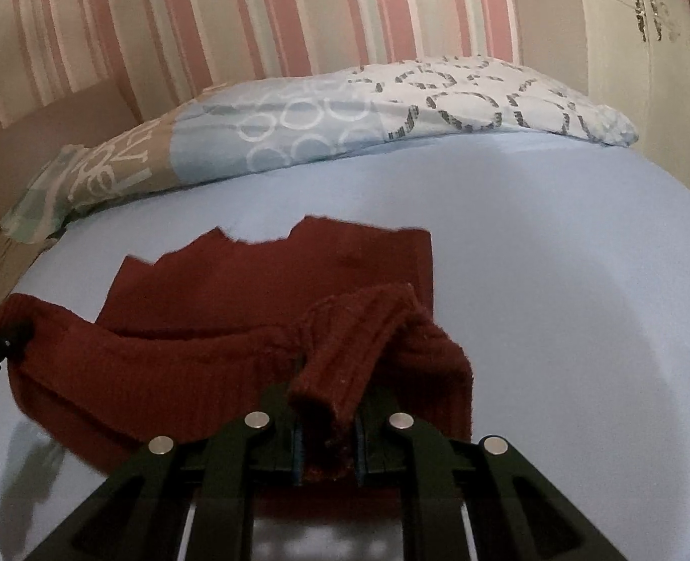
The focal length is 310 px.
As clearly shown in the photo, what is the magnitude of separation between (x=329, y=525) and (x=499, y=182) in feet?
1.616

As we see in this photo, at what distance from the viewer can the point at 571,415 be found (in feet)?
0.576

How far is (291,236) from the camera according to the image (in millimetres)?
394

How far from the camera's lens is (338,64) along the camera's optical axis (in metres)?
1.252

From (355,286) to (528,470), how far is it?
241 mm

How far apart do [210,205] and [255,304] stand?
1.136 ft

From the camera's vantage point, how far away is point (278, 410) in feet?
0.260

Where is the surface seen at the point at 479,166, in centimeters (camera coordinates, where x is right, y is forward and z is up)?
(23.9, 48.3, 19.9)

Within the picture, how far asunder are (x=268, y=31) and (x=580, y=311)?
5.380 feet

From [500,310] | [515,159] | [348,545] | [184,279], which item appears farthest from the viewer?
[515,159]

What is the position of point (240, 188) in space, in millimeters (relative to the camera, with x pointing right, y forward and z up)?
(-209, 585, 187)

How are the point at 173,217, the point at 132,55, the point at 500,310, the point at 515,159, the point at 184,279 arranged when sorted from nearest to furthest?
the point at 500,310, the point at 184,279, the point at 515,159, the point at 173,217, the point at 132,55

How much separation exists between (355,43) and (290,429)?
1.611 m

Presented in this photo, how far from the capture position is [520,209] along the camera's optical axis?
37.9 centimetres

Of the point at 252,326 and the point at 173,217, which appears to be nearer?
the point at 252,326

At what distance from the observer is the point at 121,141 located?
68.1 centimetres

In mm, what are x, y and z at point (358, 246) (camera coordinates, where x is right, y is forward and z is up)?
(15, 343, 37)

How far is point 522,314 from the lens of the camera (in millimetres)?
258

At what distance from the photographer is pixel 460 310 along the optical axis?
275 millimetres

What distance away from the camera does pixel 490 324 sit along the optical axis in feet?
0.843

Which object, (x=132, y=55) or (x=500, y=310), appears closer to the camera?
(x=500, y=310)

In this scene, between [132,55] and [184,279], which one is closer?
[184,279]

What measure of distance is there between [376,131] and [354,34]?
104.1cm
